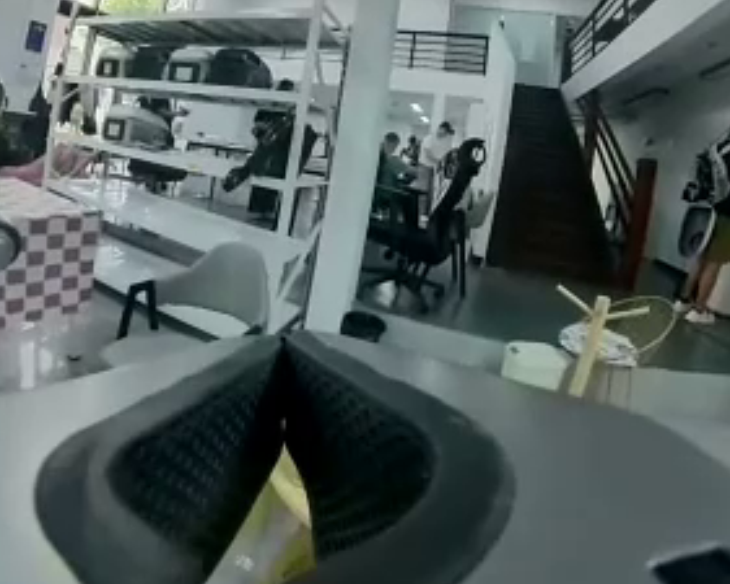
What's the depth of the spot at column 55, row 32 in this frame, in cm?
377.2 cm
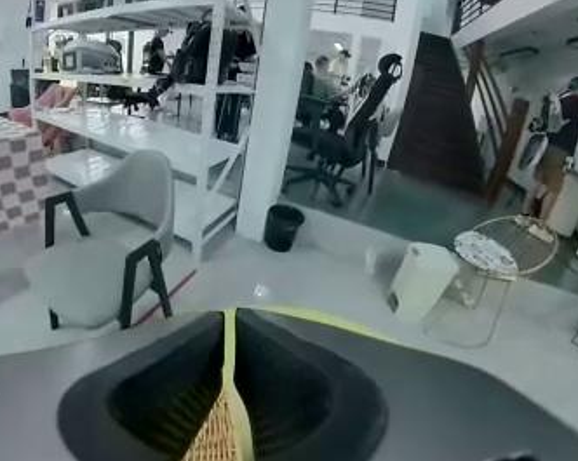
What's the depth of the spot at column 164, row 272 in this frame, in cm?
143.7 cm
